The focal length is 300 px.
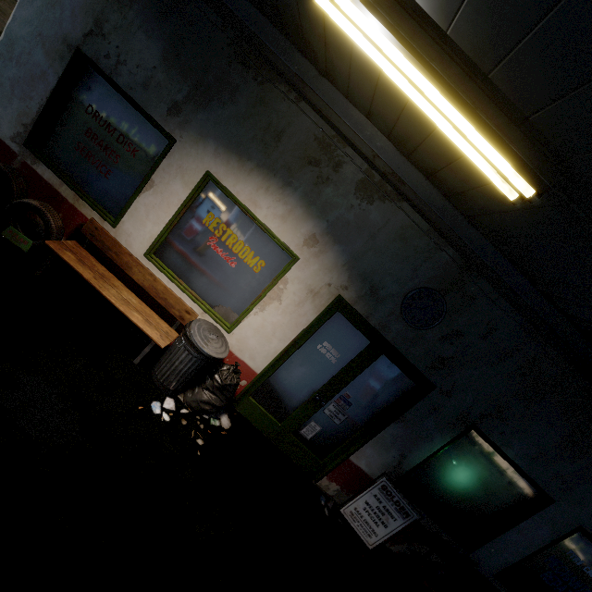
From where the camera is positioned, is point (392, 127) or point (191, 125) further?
point (191, 125)

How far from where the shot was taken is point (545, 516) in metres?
4.47

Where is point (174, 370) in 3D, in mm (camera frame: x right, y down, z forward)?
(-1627, 996, 3959)

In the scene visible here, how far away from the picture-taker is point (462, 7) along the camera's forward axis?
145 cm

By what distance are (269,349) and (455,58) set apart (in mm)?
3754

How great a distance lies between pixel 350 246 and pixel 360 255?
187 mm

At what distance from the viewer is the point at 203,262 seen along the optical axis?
14.4ft

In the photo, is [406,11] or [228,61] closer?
[406,11]

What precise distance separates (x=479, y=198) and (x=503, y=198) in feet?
1.18

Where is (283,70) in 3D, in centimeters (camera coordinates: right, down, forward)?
(-15, -263, 345)

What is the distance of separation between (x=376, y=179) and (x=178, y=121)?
2.74 meters

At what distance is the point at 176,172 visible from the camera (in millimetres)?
4098

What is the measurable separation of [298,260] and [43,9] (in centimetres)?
468

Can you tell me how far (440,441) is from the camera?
175 inches

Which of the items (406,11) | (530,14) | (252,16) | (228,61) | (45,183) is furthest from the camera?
(45,183)

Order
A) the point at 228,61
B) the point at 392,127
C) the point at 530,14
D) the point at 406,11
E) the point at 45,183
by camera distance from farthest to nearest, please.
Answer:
the point at 45,183 > the point at 228,61 > the point at 392,127 > the point at 406,11 > the point at 530,14

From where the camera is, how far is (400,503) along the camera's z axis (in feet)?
14.0

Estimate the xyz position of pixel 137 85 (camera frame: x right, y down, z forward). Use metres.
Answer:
(-2.10, -2.79, 3.93)

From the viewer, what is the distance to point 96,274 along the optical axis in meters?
4.11

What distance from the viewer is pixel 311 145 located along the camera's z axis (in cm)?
381

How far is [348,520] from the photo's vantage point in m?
4.52

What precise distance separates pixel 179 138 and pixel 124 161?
924 millimetres

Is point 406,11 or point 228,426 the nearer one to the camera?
point 406,11
